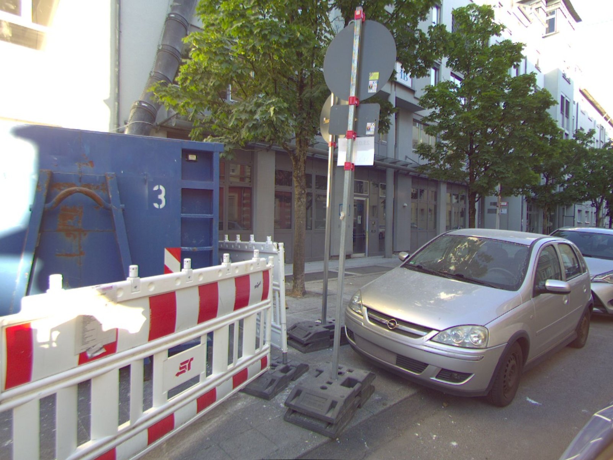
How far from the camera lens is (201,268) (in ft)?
12.4

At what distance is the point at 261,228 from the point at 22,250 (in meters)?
8.58

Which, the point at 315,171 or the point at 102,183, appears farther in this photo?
the point at 315,171

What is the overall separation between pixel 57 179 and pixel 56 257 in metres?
0.60

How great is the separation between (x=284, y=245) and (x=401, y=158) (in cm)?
1390

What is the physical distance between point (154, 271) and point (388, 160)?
491 inches

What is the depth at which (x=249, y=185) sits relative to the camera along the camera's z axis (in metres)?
11.2

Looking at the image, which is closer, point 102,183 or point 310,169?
point 102,183

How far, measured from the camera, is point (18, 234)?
292 centimetres

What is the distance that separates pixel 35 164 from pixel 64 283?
93 cm

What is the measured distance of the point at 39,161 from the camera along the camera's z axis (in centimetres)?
296

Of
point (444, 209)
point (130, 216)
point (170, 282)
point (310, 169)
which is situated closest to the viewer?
point (130, 216)

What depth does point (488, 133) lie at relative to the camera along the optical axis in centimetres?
1062

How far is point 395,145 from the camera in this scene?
1491 centimetres

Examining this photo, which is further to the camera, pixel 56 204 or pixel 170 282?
pixel 170 282

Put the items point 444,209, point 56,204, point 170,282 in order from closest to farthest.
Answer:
point 56,204, point 170,282, point 444,209

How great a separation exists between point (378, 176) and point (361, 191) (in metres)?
2.38

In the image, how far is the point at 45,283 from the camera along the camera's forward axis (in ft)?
9.91

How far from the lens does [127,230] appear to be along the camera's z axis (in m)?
3.30

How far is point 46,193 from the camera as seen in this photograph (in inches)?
115

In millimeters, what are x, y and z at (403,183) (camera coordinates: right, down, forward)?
(4215, -1969, 16562)

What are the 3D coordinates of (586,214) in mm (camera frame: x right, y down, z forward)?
(30258, -1587, 41420)

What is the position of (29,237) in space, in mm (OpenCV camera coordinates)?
(-2061, 50, 2806)
